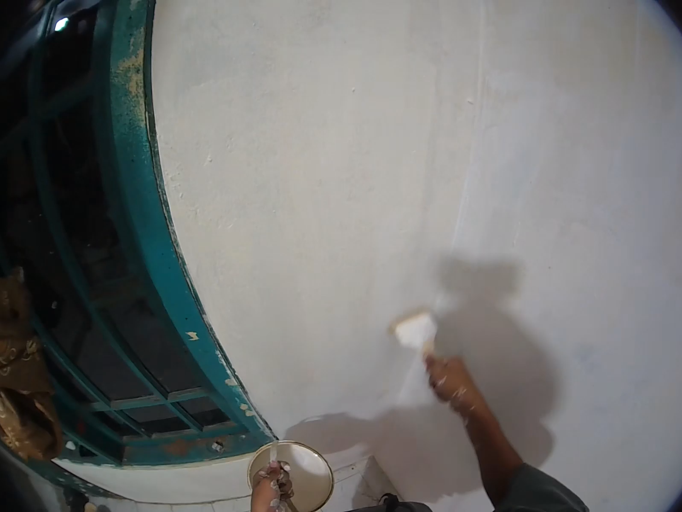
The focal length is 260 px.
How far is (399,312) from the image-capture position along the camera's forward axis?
460 millimetres

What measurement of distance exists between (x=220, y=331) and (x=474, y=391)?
0.375 metres

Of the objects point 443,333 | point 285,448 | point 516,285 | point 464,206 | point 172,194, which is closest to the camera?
point 172,194

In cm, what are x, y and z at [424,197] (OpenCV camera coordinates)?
(11.7, -8.3, 35.1)

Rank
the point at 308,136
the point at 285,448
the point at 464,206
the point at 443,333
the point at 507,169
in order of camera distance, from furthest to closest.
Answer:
the point at 285,448
the point at 443,333
the point at 464,206
the point at 507,169
the point at 308,136

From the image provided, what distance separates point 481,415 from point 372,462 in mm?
1305

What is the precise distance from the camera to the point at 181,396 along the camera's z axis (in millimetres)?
458

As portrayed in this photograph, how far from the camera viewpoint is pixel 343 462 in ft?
3.447

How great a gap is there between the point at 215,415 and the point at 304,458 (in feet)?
1.059

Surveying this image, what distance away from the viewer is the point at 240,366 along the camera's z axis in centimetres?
37.1

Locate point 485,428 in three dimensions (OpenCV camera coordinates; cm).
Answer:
(21.8, 26.3, 29.0)

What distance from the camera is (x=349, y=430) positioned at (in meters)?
0.748

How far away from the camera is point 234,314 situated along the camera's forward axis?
0.315m

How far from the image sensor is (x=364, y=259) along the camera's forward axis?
0.365 m

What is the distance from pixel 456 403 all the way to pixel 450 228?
285 millimetres

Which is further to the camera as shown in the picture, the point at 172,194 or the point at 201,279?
the point at 201,279

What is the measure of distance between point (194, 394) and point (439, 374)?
52.8 centimetres

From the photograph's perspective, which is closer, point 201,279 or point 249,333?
point 201,279

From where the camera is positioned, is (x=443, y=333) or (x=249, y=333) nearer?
(x=249, y=333)

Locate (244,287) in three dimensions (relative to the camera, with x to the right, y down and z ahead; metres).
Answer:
(-0.117, 0.037, 0.301)

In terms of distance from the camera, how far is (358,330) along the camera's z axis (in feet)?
1.453

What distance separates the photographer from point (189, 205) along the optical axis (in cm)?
22.5

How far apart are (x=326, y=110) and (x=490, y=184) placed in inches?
9.90
